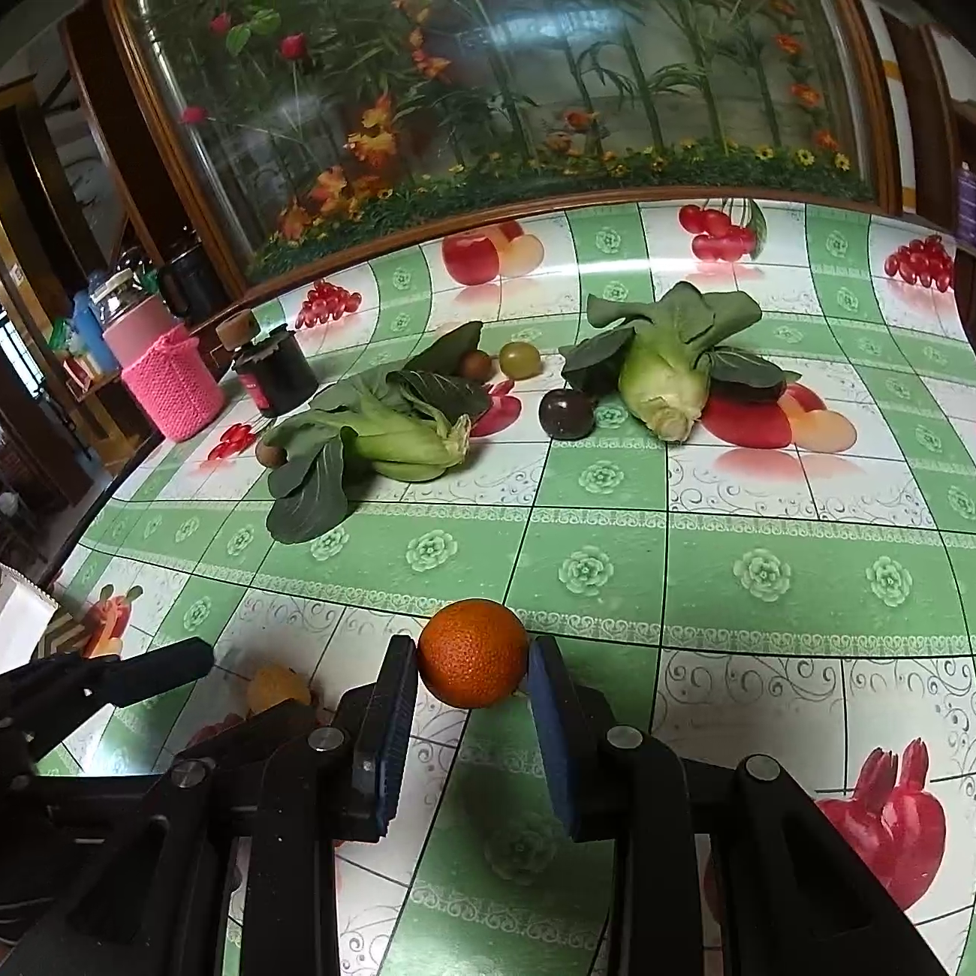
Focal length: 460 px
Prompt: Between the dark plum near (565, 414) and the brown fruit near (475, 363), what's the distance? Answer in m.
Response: 0.087 metres.

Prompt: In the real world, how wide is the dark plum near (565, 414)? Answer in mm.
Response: 28 millimetres.

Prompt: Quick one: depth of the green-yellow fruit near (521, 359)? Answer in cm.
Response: 26.6 centimetres.

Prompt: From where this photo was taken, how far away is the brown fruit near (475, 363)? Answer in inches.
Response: 10.8 inches.

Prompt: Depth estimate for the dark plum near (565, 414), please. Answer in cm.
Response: 21.5 centimetres.

